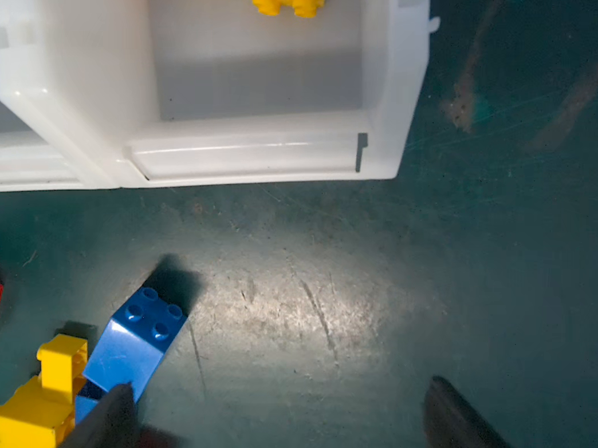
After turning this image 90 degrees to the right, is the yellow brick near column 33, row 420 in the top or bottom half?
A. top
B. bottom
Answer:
A.
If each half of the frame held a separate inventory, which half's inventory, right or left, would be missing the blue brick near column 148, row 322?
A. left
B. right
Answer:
B.
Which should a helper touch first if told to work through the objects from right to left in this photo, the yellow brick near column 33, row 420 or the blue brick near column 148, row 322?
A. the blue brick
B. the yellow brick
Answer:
A.
